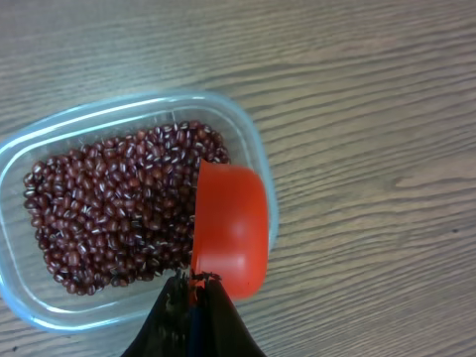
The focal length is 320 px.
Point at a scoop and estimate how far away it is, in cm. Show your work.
Pixel: (230, 251)
Edge pixels: (195, 228), (268, 233)
Size in the image = √((268 - 195)² + (233 - 228)²) = 73 px
Actual size ≈ 3.0 cm
Depth = focal length · actual size / size in the image = 320 · 3.0 / 73 = 13.2 cm
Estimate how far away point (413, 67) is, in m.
0.284
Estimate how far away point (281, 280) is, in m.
0.268
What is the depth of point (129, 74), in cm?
24.4
